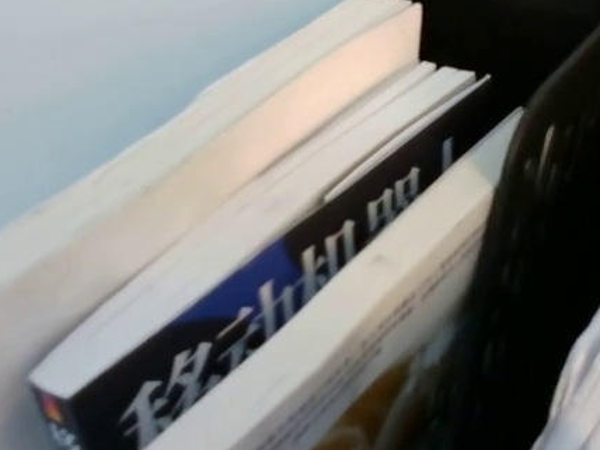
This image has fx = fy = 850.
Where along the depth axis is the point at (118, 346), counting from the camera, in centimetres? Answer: 18.5cm
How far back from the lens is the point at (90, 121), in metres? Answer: 0.463m
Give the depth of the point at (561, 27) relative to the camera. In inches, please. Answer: 11.5in
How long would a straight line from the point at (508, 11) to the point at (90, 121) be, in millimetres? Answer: 247mm
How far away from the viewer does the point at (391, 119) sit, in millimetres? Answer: 260mm
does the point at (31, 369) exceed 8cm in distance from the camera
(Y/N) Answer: Y
